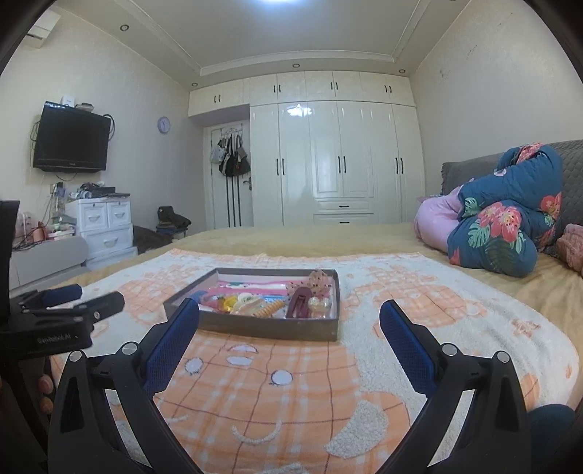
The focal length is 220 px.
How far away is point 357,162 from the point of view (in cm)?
267.3

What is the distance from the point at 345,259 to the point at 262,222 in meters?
2.291

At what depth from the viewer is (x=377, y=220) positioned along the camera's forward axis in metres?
2.760

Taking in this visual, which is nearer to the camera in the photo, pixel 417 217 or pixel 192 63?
pixel 417 217

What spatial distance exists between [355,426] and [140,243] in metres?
1.944

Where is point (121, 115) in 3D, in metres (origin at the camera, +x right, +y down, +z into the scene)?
(-1.678, -1.234, 1.493)

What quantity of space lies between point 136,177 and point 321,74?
8.922 feet

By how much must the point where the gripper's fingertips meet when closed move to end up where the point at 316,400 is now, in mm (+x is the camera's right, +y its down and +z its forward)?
(26, 124, 51)

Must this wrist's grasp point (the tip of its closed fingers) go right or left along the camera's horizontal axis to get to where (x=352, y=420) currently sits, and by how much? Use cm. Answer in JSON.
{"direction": "right", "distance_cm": 5.7}

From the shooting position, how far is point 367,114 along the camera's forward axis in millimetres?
2537

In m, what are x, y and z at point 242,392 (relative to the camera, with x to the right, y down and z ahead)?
(-0.049, 0.161, 0.192)

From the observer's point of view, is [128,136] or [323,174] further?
[323,174]

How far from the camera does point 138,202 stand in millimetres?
1974

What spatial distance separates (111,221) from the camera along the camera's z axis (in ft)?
4.250

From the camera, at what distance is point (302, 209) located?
285.3 cm

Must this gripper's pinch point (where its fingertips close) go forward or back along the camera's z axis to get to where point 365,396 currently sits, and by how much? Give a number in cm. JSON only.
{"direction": "forward", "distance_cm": 4.8}

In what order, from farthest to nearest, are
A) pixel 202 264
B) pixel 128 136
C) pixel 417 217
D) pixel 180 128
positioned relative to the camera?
pixel 180 128, pixel 128 136, pixel 417 217, pixel 202 264

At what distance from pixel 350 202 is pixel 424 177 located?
45.07 inches

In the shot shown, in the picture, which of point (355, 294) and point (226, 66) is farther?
point (226, 66)

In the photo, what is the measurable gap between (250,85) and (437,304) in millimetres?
3344

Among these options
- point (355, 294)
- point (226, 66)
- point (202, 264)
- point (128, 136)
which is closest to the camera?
point (355, 294)

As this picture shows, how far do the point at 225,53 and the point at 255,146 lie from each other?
1440 mm

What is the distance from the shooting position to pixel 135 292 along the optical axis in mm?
451

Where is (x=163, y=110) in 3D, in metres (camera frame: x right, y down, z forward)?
(-1.607, -1.639, 2.163)

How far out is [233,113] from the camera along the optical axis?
2.895 metres

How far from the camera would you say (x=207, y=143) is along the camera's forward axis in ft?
10.928

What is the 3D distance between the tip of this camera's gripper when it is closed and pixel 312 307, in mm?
228
